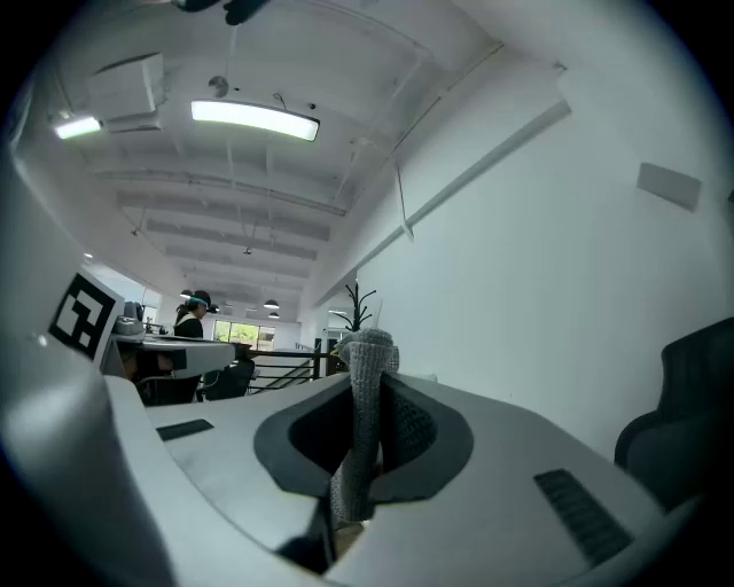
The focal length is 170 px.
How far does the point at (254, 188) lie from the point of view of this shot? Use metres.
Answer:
It's 2.275 metres away.
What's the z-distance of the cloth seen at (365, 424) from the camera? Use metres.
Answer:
Depth: 0.083 metres.
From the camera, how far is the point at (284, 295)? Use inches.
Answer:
213.2 inches.
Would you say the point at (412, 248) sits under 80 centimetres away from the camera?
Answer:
No
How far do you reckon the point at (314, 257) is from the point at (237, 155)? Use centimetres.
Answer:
Somewhere around 307.1 centimetres.
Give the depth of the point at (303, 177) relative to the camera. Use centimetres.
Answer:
It's roughly 237.9 centimetres from the lens.
